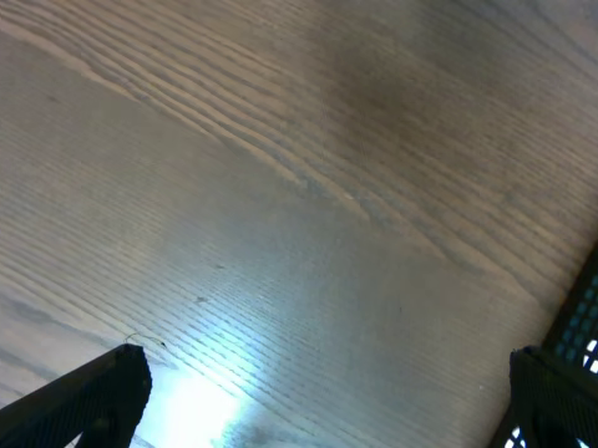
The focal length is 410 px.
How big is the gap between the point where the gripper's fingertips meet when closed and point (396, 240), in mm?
250

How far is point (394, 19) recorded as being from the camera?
0.335 metres

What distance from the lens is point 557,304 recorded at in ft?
1.074

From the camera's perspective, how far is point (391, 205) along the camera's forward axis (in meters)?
0.333

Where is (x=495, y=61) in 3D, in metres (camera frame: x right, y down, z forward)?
(0.166, -0.138, 0.331)

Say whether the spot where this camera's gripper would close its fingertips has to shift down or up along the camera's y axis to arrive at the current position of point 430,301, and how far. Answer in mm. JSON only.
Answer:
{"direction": "down", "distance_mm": 31}

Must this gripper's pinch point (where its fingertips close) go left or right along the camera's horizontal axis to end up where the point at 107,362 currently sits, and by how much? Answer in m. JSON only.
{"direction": "left", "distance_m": 0.044}

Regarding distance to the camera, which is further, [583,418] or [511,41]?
[511,41]

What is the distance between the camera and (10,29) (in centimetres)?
34.6

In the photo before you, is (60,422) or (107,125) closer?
(60,422)

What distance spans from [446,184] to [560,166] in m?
0.099

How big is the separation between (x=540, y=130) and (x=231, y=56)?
0.267m

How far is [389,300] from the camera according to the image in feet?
1.090

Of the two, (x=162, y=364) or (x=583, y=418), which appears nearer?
(x=583, y=418)

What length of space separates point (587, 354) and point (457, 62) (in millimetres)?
247

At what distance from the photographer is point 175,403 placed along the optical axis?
1.108 feet

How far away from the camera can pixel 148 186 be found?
0.340 meters

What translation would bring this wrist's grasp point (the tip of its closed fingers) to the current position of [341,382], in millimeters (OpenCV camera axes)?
(31, 98, 238)

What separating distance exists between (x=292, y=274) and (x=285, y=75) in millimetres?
165

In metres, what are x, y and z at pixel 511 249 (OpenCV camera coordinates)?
(0.179, 0.022, 0.329)

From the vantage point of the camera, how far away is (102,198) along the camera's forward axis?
0.341 meters

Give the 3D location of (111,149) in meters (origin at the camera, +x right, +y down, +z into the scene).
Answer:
(-0.154, -0.061, 0.342)

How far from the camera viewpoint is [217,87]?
339 millimetres

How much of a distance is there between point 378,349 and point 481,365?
89 millimetres

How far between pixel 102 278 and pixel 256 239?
0.425 feet
